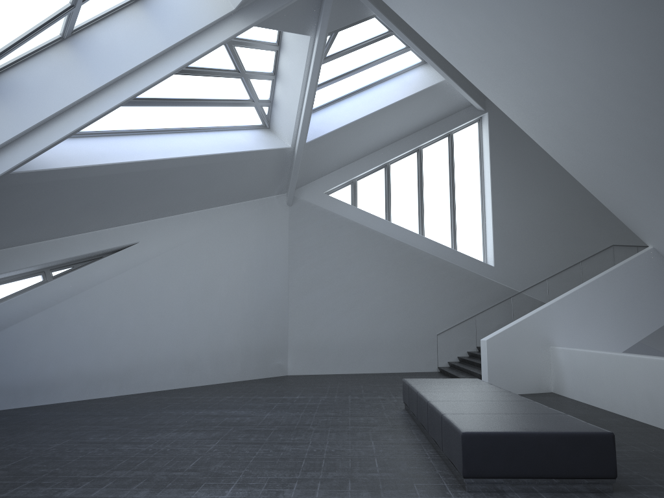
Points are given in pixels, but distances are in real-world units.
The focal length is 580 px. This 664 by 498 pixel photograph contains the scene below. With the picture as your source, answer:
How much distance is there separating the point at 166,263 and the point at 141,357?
2.43 m

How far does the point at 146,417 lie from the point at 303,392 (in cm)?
450

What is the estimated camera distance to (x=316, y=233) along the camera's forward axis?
765 inches

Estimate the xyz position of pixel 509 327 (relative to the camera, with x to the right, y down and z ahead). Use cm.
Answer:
(417, 184, 1352)

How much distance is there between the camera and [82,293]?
12.7 metres

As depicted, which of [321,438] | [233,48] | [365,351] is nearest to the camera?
[321,438]

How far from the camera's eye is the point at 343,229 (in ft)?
64.6

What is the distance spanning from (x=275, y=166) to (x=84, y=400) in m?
8.53

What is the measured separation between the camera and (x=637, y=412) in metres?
9.71

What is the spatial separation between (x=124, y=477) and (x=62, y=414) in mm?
5157

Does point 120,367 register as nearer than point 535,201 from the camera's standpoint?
Yes

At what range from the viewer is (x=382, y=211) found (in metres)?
20.8

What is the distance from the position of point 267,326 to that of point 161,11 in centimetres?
984

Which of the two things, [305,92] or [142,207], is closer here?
[142,207]

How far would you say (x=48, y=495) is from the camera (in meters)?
5.50

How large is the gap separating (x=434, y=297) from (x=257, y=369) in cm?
681

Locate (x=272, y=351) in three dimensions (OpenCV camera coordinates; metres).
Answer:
(-1.86, 3.20, 18.05)

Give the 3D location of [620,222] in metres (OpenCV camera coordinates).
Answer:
(11.32, -1.06, 22.58)

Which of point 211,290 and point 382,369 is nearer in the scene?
point 211,290

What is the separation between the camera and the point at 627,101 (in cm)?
933

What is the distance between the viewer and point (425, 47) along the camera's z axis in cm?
1711

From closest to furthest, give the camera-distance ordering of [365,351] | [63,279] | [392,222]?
1. [63,279]
2. [365,351]
3. [392,222]

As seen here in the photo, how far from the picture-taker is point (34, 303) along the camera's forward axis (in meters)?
11.8
